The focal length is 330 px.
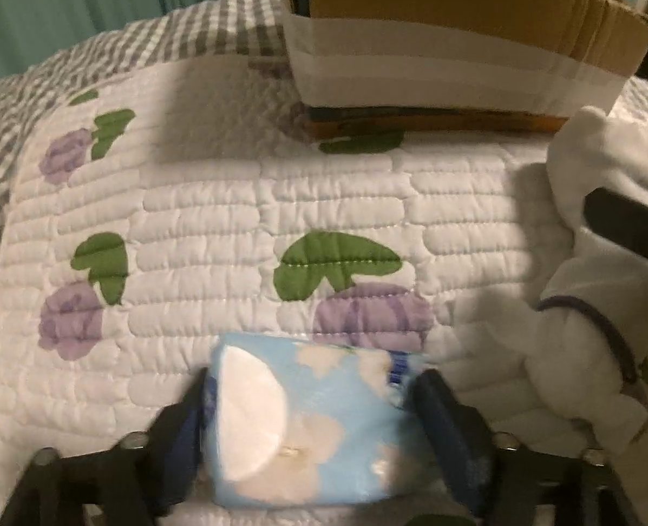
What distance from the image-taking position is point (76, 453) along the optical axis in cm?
9.2

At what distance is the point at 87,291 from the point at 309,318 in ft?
0.35

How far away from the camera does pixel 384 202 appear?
0.15 m

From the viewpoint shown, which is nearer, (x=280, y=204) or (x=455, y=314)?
(x=455, y=314)

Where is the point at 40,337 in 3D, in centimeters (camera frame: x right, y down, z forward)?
(-13.9, 3.3, 11.7)

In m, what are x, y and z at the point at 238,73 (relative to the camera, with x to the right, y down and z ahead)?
(-0.057, -0.131, 0.197)

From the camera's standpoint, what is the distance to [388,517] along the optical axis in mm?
84

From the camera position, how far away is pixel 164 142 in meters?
0.16

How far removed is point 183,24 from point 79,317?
0.31 meters

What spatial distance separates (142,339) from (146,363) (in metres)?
0.01

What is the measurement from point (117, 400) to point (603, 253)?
19.8 centimetres

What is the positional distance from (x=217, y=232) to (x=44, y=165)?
0.487 ft

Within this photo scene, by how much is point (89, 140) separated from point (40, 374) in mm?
140

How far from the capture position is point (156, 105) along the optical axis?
17.4 centimetres

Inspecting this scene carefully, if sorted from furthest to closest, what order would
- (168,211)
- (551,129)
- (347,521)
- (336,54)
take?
1. (551,129)
2. (168,211)
3. (336,54)
4. (347,521)

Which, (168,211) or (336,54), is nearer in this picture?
(336,54)

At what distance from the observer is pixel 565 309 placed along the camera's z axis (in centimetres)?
9.8

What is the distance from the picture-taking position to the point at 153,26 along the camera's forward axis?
0.27 meters

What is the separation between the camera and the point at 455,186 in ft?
0.49

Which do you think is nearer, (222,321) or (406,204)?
(222,321)

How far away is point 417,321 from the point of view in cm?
12.3

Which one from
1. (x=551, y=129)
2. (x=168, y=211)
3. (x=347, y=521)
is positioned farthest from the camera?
(x=551, y=129)

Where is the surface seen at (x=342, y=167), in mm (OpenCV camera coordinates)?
(9, -46, 155)
